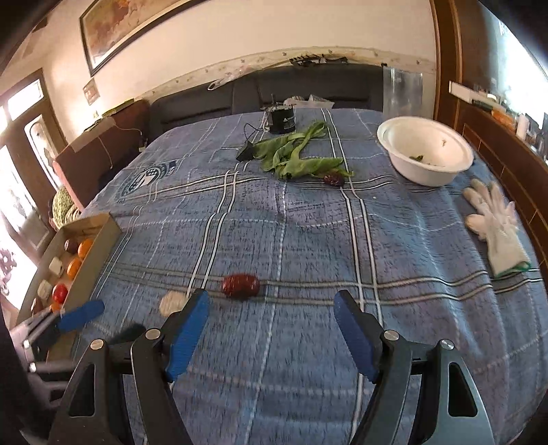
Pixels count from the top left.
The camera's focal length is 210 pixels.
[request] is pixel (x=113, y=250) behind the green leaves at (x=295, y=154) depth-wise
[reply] Nope
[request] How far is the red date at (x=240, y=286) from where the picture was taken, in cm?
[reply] 16.6 centimetres
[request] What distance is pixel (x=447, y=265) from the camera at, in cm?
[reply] 14.8 centimetres
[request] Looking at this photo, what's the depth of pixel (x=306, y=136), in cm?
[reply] 34.9 centimetres
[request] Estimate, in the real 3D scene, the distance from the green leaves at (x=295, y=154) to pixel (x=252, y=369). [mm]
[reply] 295 millimetres
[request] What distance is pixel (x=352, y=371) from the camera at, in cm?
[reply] 11.8 centimetres
